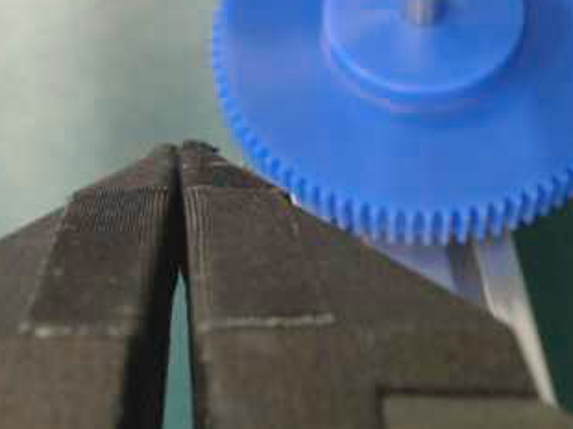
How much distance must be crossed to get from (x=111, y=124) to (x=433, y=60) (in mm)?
120

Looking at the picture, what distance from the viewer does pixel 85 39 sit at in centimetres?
40.9

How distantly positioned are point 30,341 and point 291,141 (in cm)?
24.0

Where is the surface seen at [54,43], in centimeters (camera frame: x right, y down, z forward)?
(-8.0, -5.9, 40.9)

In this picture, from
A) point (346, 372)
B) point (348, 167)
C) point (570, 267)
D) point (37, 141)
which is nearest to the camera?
point (346, 372)

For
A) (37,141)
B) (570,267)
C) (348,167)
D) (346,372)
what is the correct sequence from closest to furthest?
(346,372)
(348,167)
(570,267)
(37,141)

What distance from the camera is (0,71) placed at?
40.6 centimetres

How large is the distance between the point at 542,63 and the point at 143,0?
0.492 feet

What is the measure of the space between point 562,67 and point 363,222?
0.227 ft

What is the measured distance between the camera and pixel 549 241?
1.186 ft

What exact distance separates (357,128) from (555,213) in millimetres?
76

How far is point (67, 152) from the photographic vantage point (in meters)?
0.389

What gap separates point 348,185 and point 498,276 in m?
0.049

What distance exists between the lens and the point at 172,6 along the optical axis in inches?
16.23

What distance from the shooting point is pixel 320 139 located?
0.325 meters

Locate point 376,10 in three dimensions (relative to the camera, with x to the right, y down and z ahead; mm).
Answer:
(25, -56, 331)

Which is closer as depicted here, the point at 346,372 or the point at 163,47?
the point at 346,372

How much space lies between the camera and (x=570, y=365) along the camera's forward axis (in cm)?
34.4

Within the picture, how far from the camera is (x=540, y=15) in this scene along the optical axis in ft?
1.104

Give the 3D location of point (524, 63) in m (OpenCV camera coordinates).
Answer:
(0.064, -0.041, 0.330)

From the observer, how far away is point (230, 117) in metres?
0.332

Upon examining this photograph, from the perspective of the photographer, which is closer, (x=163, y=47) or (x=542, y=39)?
(x=542, y=39)

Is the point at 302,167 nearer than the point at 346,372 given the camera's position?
No
